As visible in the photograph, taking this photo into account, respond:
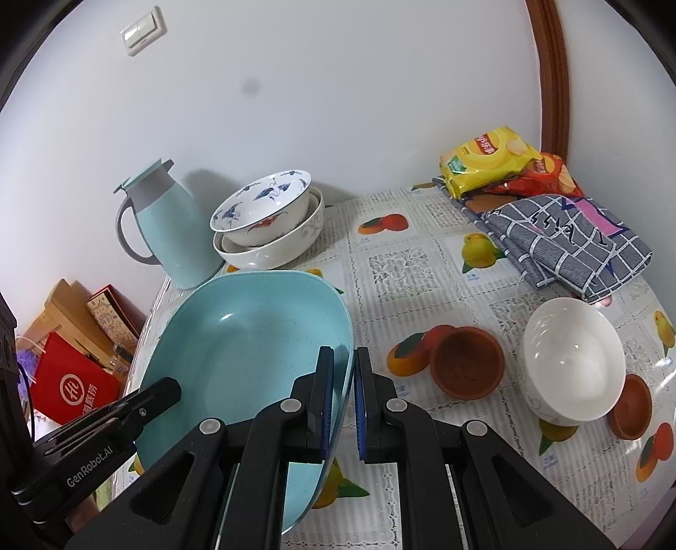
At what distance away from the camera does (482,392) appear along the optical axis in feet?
0.618

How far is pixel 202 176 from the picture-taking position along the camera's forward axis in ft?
1.419

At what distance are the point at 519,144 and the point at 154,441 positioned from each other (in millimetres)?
568

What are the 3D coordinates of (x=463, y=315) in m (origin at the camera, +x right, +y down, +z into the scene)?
(0.135, 0.031, 0.270)

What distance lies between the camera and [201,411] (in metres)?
0.139

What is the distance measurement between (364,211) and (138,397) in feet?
1.439

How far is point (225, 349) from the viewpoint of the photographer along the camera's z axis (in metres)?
0.158

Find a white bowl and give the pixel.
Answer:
(574, 360)

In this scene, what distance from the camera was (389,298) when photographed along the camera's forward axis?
1.033ft

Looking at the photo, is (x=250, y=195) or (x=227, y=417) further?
(x=250, y=195)

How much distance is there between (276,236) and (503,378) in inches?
13.43

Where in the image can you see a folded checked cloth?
[566, 241]

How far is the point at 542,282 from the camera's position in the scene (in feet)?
0.805

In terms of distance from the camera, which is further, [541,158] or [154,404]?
[541,158]

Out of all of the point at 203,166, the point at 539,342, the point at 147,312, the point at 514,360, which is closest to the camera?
the point at 539,342

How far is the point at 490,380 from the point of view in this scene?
19.6 centimetres

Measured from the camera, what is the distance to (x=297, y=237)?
34.9cm

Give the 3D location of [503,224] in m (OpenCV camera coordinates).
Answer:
(0.212, -0.085, 0.290)

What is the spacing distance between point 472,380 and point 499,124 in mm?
544
